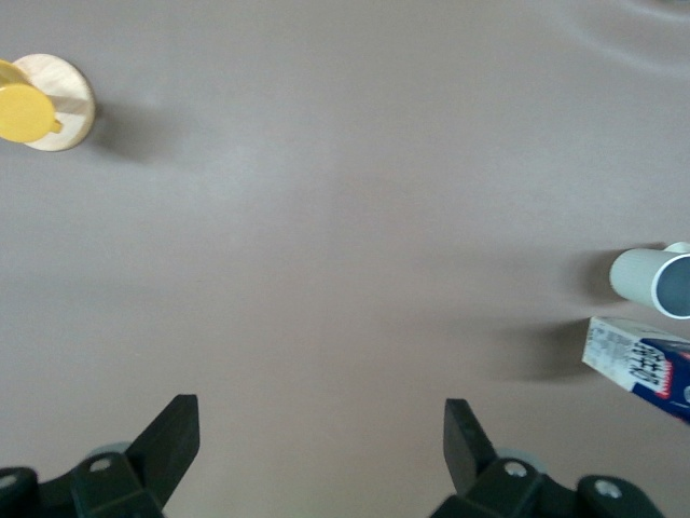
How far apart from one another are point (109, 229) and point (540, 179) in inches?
25.05

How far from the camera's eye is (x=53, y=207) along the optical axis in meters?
0.62

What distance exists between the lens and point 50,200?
615 millimetres

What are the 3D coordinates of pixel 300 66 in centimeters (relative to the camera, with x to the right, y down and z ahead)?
(-6.7, -27.5, 58.0)

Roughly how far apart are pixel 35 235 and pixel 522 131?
73.3 cm

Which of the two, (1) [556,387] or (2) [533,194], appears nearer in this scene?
(2) [533,194]

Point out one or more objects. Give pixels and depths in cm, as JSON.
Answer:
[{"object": "milk", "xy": [642, 362], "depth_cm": 50.9}, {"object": "cup", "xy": [653, 280], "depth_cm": 51.8}]

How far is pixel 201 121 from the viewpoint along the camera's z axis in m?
0.59

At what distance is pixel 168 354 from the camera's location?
0.65 meters

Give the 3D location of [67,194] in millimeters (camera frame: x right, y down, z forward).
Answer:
(-417, -102, 614)

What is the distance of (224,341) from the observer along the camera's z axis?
640 millimetres

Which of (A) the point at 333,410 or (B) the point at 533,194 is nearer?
(B) the point at 533,194

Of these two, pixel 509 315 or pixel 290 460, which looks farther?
pixel 290 460

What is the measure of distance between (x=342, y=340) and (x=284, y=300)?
107 mm

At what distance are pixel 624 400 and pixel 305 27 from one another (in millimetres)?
727

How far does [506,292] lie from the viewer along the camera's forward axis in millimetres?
619

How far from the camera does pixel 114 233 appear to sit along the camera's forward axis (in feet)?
2.04

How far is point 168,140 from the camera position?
23.60 inches
